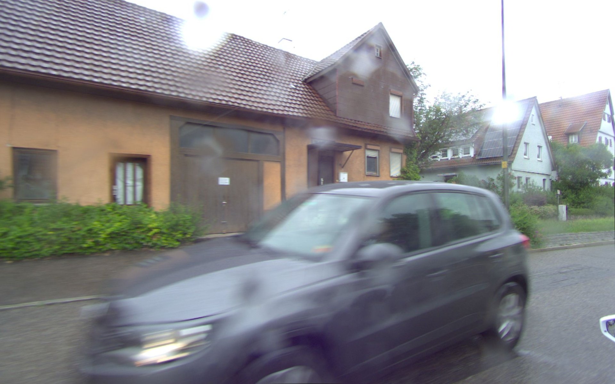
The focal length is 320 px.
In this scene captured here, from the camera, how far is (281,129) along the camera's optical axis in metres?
11.4

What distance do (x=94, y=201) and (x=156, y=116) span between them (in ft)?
8.99

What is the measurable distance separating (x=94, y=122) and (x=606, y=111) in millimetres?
47170

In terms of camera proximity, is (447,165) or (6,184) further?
(447,165)

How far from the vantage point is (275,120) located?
36.5 feet

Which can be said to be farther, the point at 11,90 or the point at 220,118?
the point at 220,118

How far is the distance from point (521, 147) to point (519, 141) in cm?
74

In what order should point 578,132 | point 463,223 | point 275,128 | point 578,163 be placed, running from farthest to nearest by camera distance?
point 578,132 > point 578,163 > point 275,128 > point 463,223

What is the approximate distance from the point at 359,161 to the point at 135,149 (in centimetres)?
853

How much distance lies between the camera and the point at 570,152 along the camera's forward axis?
24.1 metres

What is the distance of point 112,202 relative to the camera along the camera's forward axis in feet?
26.8

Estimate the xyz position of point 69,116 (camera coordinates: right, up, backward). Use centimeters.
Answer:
(-601, 186, -788)

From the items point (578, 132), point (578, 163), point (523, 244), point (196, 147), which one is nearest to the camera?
point (523, 244)

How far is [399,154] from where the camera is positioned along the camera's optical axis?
15.2 meters

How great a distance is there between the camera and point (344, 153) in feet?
43.1

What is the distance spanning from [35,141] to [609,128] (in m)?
49.4

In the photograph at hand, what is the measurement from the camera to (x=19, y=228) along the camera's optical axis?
6260 millimetres

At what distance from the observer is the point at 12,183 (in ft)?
23.7

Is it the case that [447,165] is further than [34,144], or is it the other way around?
[447,165]

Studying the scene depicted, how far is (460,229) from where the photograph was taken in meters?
2.96

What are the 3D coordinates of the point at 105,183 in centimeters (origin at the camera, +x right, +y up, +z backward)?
(-538, 28, -830)

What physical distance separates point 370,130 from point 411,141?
119 inches

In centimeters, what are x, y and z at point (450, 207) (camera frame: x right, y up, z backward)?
(134, -12, -300)
